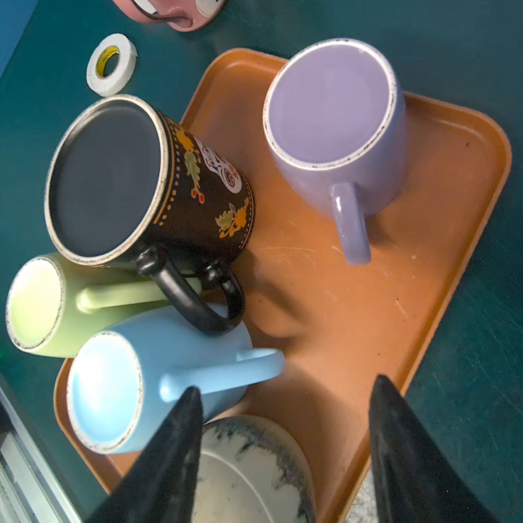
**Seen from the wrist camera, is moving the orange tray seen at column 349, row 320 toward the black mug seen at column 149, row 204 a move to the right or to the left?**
left

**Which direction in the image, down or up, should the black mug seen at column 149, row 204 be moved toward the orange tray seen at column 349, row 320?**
down

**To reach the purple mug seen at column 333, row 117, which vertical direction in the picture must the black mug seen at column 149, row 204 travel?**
up

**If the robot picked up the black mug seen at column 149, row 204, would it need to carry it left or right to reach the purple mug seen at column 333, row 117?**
right

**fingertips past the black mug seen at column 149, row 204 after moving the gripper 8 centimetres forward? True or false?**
False.

